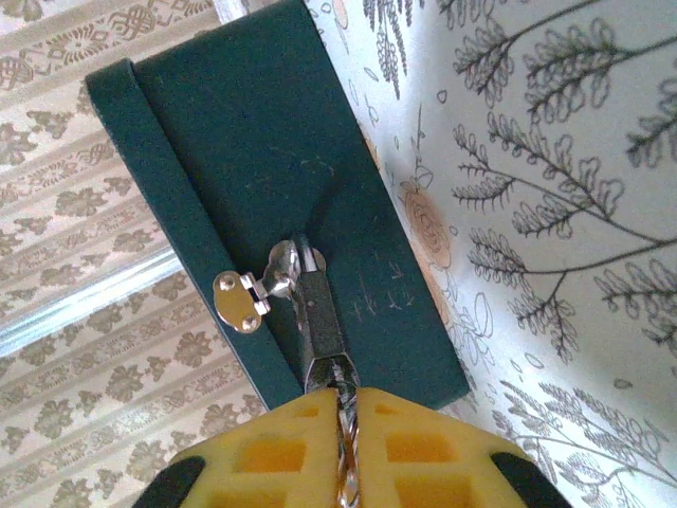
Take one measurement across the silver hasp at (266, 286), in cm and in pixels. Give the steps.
Actual span ≈ 3.0 cm
Endpoints: (217, 312), (300, 269)
Apparent span = √((300 - 217)² + (312 - 269)²) = 93 px
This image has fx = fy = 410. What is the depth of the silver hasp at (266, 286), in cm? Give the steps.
Depth = focal length · actual span / apparent span = 410 · 3.0 / 93 = 13.2 cm
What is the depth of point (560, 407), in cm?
9.7
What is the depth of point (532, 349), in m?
0.096
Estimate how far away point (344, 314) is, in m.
0.150
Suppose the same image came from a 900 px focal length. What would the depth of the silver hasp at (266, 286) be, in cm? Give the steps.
Depth = focal length · actual span / apparent span = 900 · 3.0 / 93 = 29.0 cm
